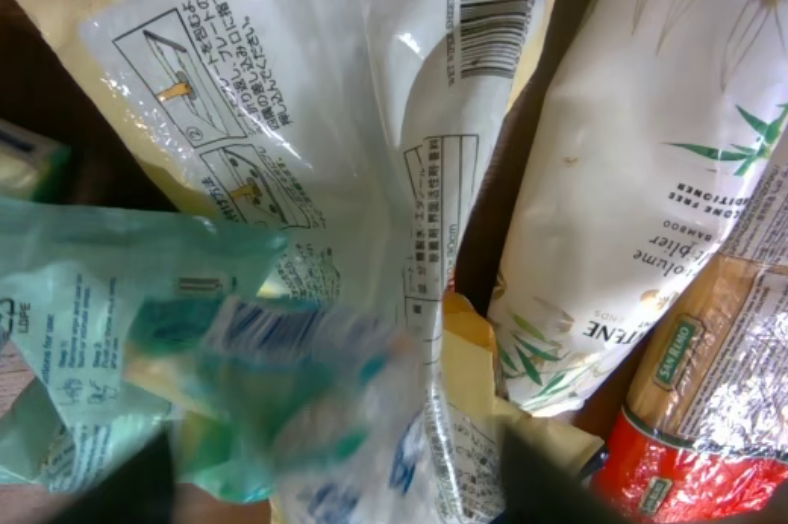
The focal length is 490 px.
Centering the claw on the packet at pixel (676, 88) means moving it 94 mm to the right and 59 mm up.
